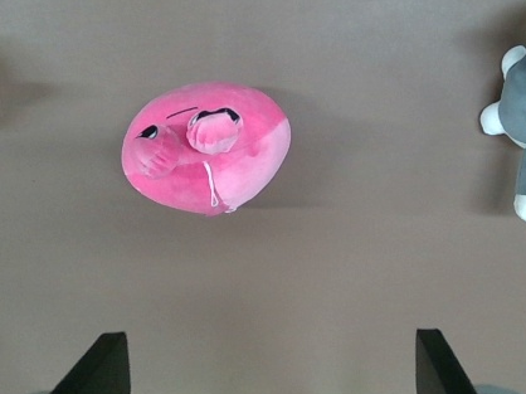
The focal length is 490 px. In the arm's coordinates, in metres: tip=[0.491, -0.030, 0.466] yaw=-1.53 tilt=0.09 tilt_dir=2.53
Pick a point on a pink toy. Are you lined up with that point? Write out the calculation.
Pink toy: at (205, 145)
Going straight down, the gripper lands at: (312, 139)
Error right in the image: about -0.091 m
Error up in the image: about 0.023 m
Image right, in the arm's axes = (cos(yaw), sin(yaw)) = (cos(-1.53), sin(-1.53)) = (0.041, -0.999)
Image up, in the arm's axes = (-sin(yaw), cos(yaw)) = (0.999, 0.041)
Move = error right * image right + error up * image up = -0.091 * (0.041, -0.999) + 0.023 * (0.999, 0.041) = (0.019, 0.092) m
Target = tip + move = (0.491, -0.030) + (0.019, 0.092) = (0.510, 0.062) m
Distance to move = sqrt(0.019^2 + 0.092^2) = 0.094 m
Lined up (within 0.02 m)? 0.094 >= 0.02, so no
